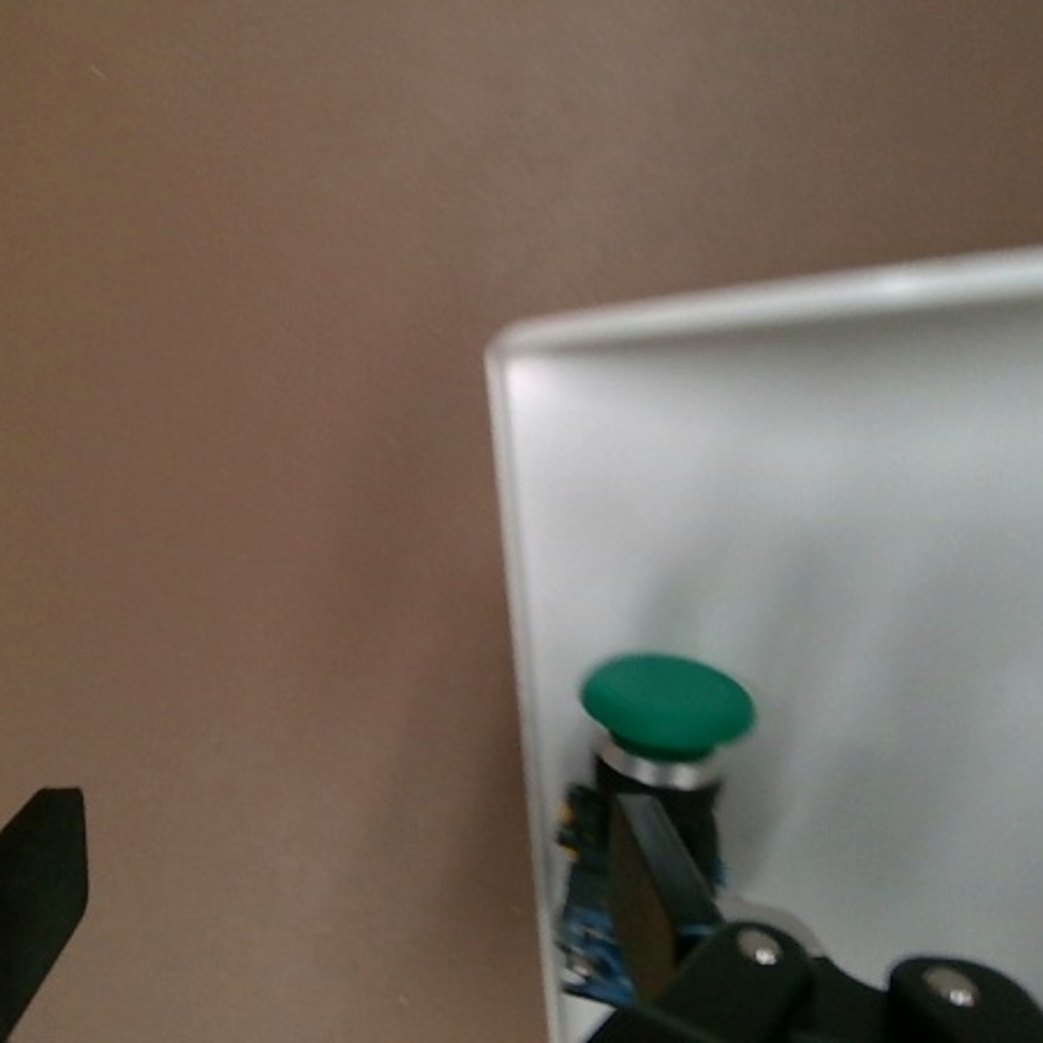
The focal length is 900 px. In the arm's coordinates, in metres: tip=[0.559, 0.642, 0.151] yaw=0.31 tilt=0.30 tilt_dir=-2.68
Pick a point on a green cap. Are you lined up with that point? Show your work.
Green cap: at (669, 708)
Spot straight below the gripper: (508, 597)
Error right in the picture ~ 0.054 m
Error up in the picture ~ 0.005 m (measured parallel to the ground, though from here the point appears below the landing spot)
Picture right, in the arm's axes = (cos(yaw), sin(yaw)) = (cos(0.31), sin(0.31)) = (0.952, 0.305)
Picture up, in the arm's axes = (-sin(yaw), cos(yaw)) = (-0.305, 0.952)
Move = error right * picture right + error up * picture up = 0.054 * (0.952, 0.305) + 0.005 * (-0.305, 0.952) = (0.050, 0.021) m
New position = tip + move = (0.559, 0.642) + (0.050, 0.021) = (0.609, 0.663) m
Length of the move = sqrt(0.050**2 + 0.021**2) = 0.054 m
Lined up (within 0.02 m)? 0.054 >= 0.02, so no
